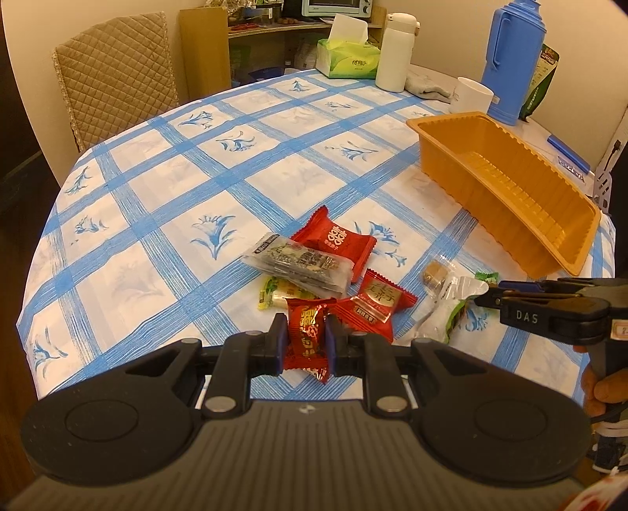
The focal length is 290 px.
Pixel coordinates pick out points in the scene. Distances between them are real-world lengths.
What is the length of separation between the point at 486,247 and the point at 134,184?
442 millimetres

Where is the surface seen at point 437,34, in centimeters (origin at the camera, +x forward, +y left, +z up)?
(99.3, -61.2, 99.8)

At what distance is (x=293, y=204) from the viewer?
1.030ft

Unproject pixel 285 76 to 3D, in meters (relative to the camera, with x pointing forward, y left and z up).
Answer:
(0.583, 0.046, 0.392)

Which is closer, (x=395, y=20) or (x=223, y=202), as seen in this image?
(x=223, y=202)

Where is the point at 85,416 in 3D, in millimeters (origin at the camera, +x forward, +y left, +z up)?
(44, 50, -38)

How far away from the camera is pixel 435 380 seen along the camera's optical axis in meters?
0.07

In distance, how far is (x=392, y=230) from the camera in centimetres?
29.9

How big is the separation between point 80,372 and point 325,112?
19.69 inches

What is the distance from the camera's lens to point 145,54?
753 mm

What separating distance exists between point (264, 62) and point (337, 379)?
153.1cm

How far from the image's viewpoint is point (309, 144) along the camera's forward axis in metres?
0.39

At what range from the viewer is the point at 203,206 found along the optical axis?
0.31 metres

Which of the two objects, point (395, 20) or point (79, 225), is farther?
point (395, 20)

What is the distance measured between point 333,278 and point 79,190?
1.227 feet

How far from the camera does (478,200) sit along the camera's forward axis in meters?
0.29

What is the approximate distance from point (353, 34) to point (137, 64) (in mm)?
758

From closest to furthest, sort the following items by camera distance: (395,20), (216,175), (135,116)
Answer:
(216,175) → (395,20) → (135,116)

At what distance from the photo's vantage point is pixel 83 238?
10.58 inches

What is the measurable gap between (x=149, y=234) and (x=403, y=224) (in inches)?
10.71

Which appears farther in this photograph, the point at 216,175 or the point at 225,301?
the point at 216,175

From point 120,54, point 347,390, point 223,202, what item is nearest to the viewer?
point 347,390

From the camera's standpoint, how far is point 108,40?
0.62m
